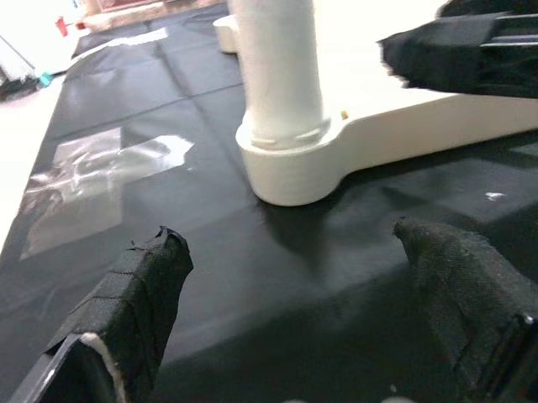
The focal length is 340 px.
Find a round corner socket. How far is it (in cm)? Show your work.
Position in the image: (299, 175)
Opposite edges: (244, 163), (342, 161)
Span in the image = sqrt((342 - 244)**2 + (163 - 161)**2) = 98 px
Physical span ~ 5.3 cm
Depth = focal length * physical span / span in the image = 340 * 5.3 / 98 = 18.4 cm
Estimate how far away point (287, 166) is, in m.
0.17
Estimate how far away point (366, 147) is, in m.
0.19
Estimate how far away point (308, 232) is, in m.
0.17
